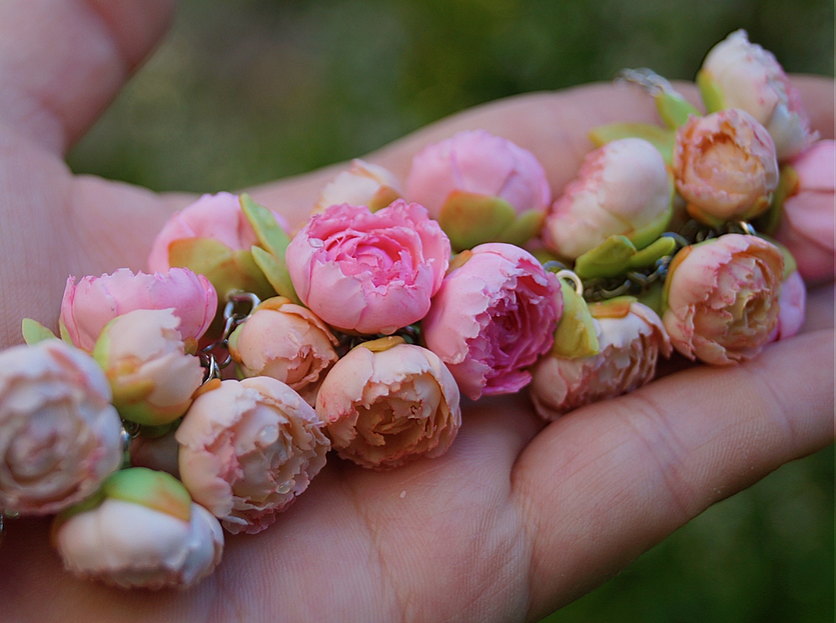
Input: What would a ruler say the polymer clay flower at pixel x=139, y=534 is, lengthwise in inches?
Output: approximately 0.6 inches
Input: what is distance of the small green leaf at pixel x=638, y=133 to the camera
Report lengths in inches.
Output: approximately 5.9 inches
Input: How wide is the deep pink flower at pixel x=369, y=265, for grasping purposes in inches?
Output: approximately 0.6 inches
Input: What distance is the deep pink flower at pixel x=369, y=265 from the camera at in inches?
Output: approximately 4.7 inches
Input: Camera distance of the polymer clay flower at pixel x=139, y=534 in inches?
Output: approximately 4.1 inches
